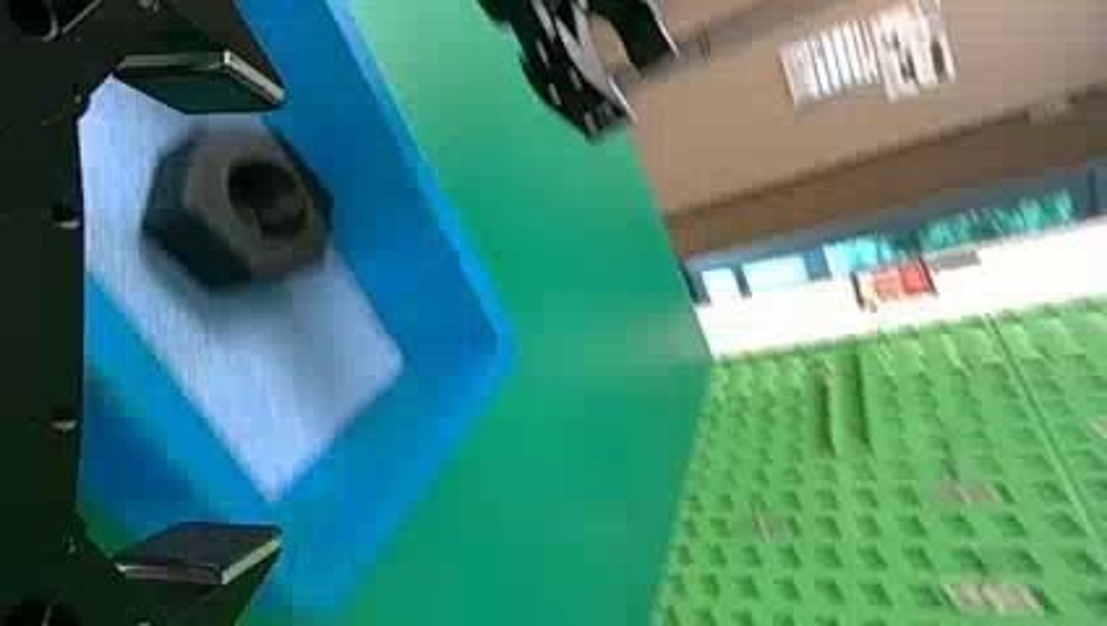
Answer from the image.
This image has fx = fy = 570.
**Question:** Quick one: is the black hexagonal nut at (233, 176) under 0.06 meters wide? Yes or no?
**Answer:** no

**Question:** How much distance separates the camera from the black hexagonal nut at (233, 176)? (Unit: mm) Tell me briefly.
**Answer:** Along the camera's viewing axis, the black hexagonal nut at (233, 176) is 345 millimeters out.

